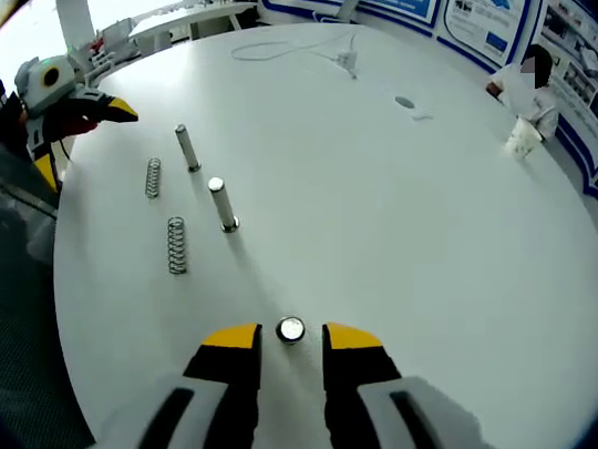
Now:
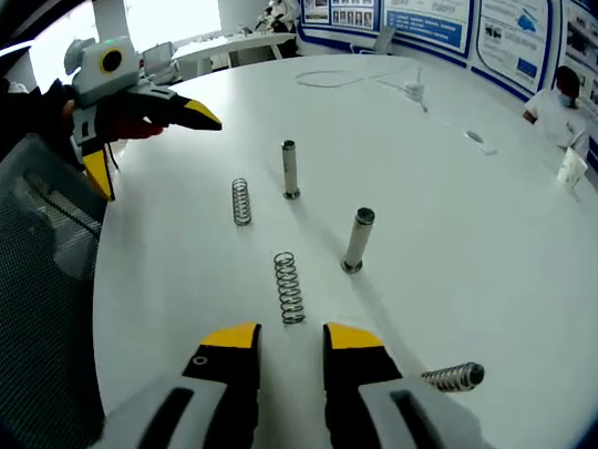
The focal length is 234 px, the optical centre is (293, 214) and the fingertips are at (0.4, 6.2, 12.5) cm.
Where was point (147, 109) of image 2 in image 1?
[84, 108]
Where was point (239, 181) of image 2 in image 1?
[154, 160]
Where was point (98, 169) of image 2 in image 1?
[46, 169]
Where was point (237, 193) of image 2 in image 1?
[152, 172]
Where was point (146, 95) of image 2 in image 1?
[81, 99]
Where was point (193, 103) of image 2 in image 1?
[116, 101]
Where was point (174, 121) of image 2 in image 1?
[104, 117]
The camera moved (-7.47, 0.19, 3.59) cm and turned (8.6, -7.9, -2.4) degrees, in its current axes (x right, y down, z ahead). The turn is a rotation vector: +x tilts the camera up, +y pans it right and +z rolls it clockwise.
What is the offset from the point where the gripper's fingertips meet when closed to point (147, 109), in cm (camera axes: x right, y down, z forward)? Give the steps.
Match in image 1: (84, 108)
Lens distortion: too large to triangulate
Depth ≈ 19.7 cm
Right of the camera ≈ -15.7 cm
Down from the camera ≈ -11.4 cm
From the fingertips = (right, down, depth) − fingertips = (-15.7, -11.4, 19.7) − (0.4, 6.2, 12.5) = (-16.1, -17.6, 7.2) cm
If I closed now, would that point be between the fingertips? no
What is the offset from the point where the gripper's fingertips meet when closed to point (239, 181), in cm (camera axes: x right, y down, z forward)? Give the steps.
Match in image 1: (154, 160)
Lens distortion: too large to triangulate
Depth ≈ 22.9 cm
Right of the camera ≈ -5.4 cm
Down from the camera ≈ -3.4 cm
From the fingertips = (right, down, depth) − fingertips = (-5.4, -3.4, 22.9) − (0.4, 6.2, 12.5) = (-5.8, -9.6, 10.4) cm
If I closed now, would that point be between the fingertips? no
